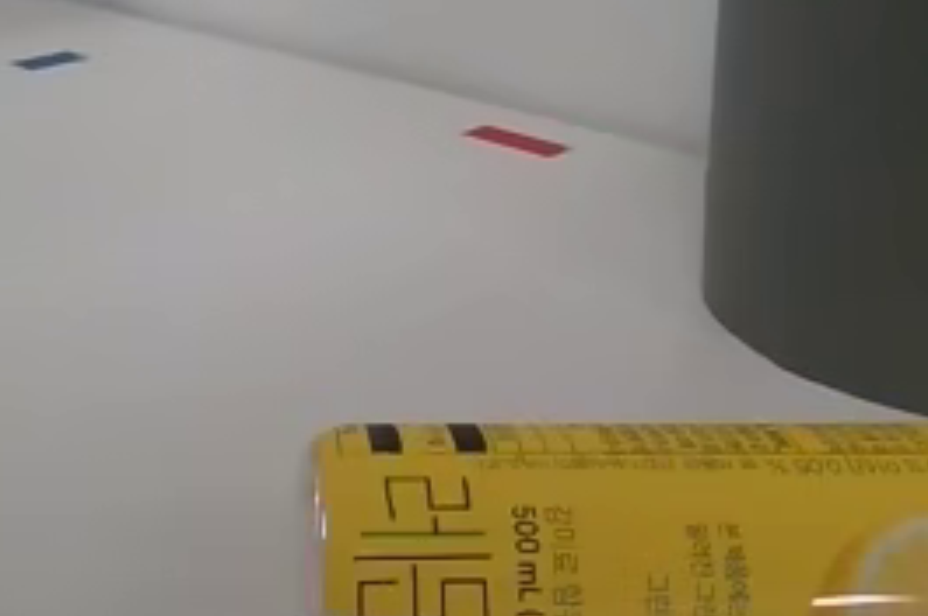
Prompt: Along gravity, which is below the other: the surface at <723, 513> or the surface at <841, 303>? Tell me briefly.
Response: Of the surface at <723, 513> and the surface at <841, 303>, the surface at <841, 303> is lower.

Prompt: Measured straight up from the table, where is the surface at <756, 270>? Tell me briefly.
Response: The surface at <756, 270> is 2 centimeters above the table.

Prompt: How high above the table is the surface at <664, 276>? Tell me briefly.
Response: Measured up from the table, the surface at <664, 276> is at 0 centimeters.

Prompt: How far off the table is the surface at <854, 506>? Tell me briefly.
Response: Measured up from the table, the surface at <854, 506> is at 6 centimeters.

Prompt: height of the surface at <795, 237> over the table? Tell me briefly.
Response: The surface at <795, 237> is 4 centimeters above the table.

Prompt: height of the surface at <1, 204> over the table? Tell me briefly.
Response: Measured up from the table, the surface at <1, 204> is at 0 centimeters.

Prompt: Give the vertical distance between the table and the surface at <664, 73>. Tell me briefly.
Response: Relative to the table, the height of the surface at <664, 73> is 3 centimeters.

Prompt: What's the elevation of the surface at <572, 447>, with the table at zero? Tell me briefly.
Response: The surface at <572, 447> is 6 centimeters above the table.

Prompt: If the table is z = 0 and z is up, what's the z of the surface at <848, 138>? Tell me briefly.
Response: Relative to the table, the height of the surface at <848, 138> is 7 centimeters.

